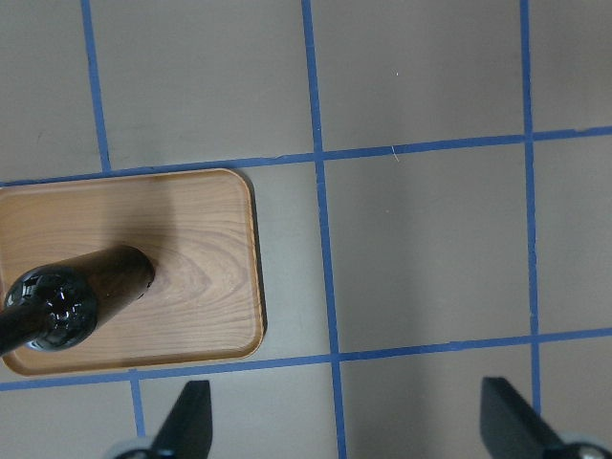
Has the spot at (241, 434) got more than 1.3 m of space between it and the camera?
No.

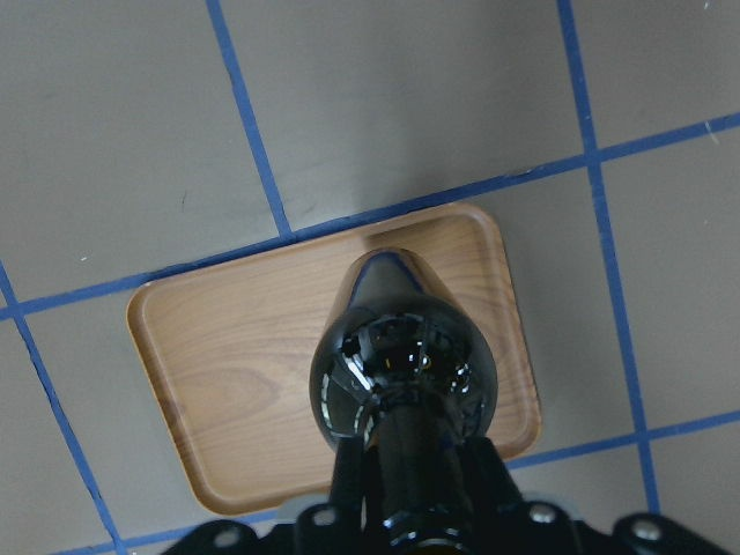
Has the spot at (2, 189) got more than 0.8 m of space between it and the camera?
No.

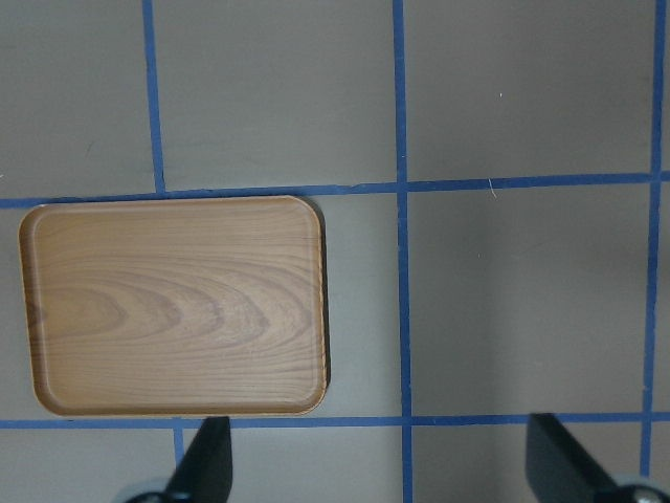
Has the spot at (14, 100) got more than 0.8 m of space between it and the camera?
No.

